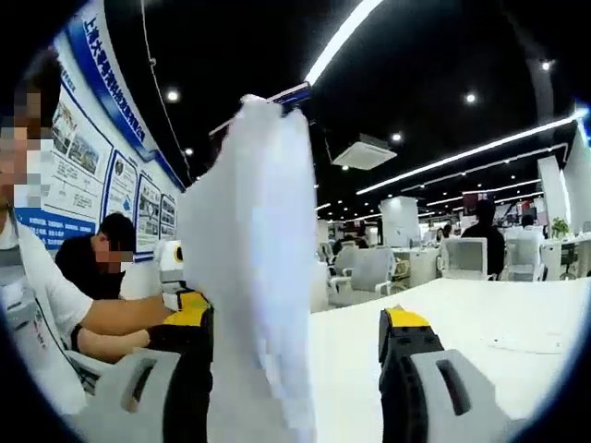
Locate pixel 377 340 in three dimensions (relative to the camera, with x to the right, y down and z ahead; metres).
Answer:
(0.189, 0.269, 0.364)

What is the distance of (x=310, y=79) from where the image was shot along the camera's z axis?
1.573 meters

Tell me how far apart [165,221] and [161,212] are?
0.311 metres

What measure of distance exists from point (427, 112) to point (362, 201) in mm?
3607

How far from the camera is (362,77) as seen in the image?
1.832 metres

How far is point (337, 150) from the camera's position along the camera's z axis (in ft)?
10.994

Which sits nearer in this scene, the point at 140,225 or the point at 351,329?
the point at 351,329

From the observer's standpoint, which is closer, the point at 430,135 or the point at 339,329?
the point at 339,329

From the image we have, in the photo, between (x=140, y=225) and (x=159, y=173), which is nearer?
(x=140, y=225)

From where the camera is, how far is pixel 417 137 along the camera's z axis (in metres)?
2.945

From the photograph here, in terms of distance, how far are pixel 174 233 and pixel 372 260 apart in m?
3.937

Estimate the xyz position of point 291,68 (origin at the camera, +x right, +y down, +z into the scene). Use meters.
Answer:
(-0.052, -1.849, 1.768)

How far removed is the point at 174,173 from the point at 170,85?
2243 mm

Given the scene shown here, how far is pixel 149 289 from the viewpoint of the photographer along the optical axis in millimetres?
2156

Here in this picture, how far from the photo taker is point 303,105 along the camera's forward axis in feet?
2.092

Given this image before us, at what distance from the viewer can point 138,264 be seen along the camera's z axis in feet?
6.349

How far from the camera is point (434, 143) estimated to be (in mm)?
2979
